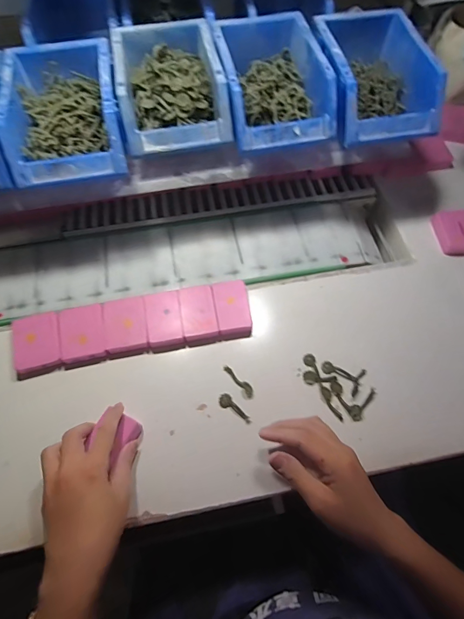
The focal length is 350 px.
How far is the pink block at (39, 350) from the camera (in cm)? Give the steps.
Edge pixels: (36, 314), (36, 375)
True size ≈ 7.7 cm
Size in pixels = 375 − 314 = 61 px
Depth = focal length × true size / size in pixels = 350 × 7.7 / 61 = 44.2 cm
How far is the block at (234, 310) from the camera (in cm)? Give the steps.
Edge pixels: (228, 281), (239, 338)
True size ≈ 7.7 cm
Size in pixels = √((239 − 228)² + (338 − 281)²) = 58 px
Depth = focal length × true size / size in pixels = 350 × 7.7 / 58 = 46.5 cm
